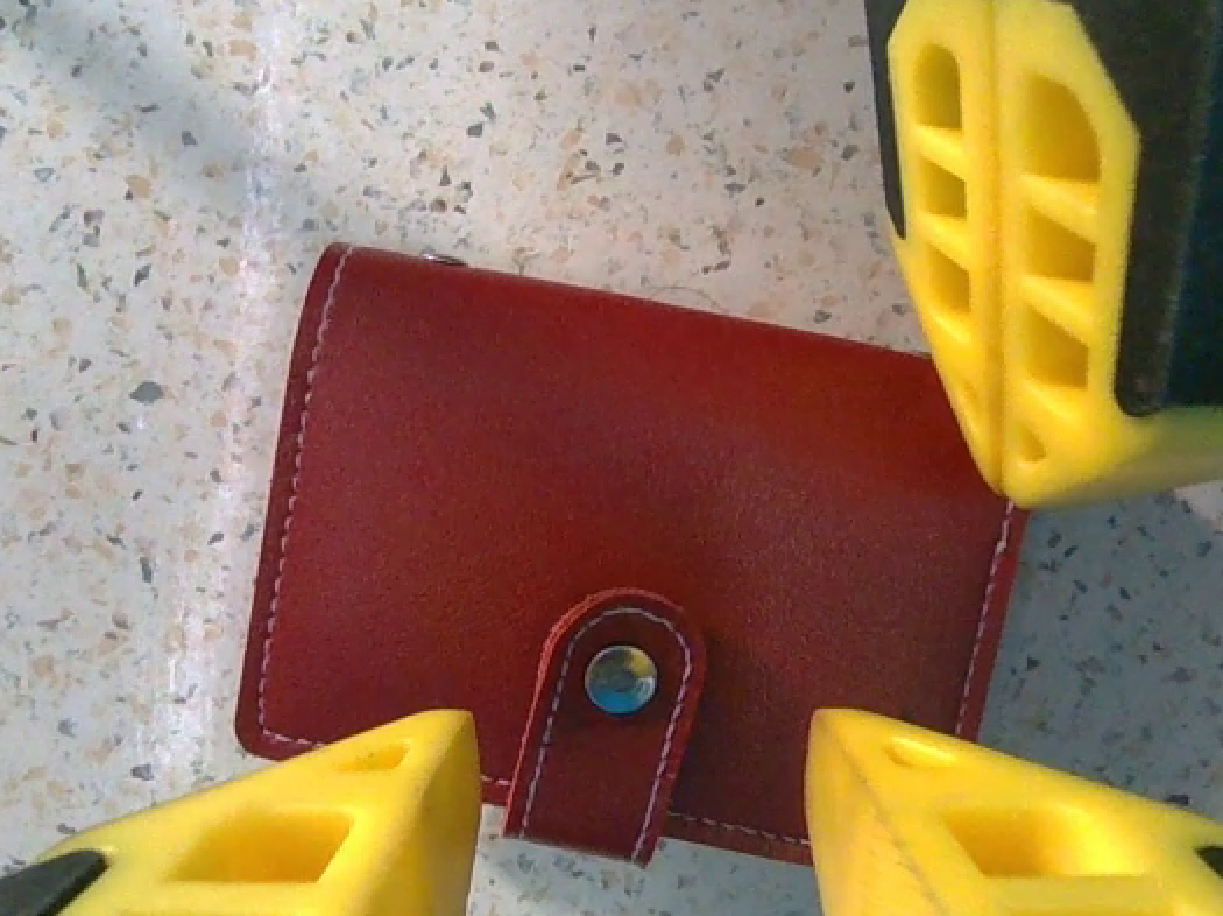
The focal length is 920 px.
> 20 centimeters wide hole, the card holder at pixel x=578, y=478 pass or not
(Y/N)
Y.
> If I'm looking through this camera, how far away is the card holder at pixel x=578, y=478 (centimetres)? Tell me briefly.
Its depth is about 12.4 centimeters.
